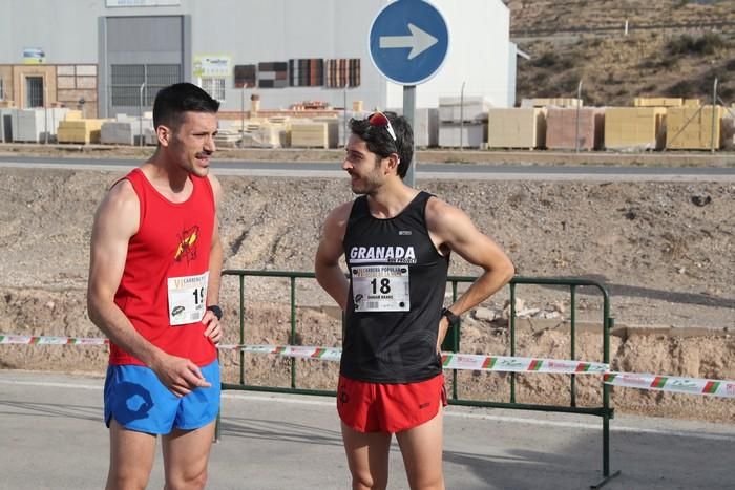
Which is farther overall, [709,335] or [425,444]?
[709,335]

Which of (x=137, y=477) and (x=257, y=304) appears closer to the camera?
(x=137, y=477)

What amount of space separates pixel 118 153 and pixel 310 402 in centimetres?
2332

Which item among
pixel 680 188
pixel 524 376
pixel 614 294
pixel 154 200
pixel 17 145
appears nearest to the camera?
pixel 154 200

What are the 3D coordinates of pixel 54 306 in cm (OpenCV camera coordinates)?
(-344, 68, 1233)

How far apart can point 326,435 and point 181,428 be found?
3.42m

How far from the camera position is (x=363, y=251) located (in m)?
4.59

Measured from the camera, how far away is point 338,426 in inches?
320

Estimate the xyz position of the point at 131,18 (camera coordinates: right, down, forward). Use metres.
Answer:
(-9.70, -9.33, 46.19)

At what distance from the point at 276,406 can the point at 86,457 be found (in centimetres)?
185

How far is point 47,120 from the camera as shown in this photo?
37656mm

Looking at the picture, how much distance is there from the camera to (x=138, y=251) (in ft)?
14.4

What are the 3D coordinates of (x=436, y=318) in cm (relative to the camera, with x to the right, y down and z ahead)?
(28, 30, 463)

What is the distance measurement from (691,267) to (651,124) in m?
16.4

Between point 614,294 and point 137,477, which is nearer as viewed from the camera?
point 137,477

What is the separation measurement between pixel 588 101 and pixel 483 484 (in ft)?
162

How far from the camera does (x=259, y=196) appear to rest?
17.6 m

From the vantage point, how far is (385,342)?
4.54 metres

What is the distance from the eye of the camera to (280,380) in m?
10.8

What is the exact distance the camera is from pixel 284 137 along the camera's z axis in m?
33.3

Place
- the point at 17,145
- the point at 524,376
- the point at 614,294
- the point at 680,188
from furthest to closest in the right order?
the point at 17,145 > the point at 680,188 > the point at 614,294 > the point at 524,376

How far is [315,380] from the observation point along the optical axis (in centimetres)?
1065

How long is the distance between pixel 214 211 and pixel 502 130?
26.8 m
